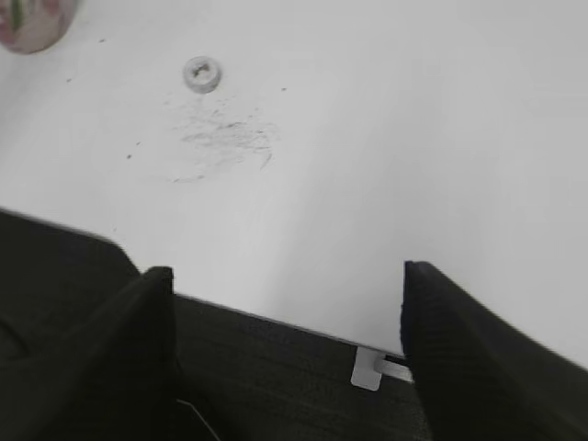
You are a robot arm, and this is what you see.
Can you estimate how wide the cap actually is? 1.2 in.
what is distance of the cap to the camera 14.9 in.
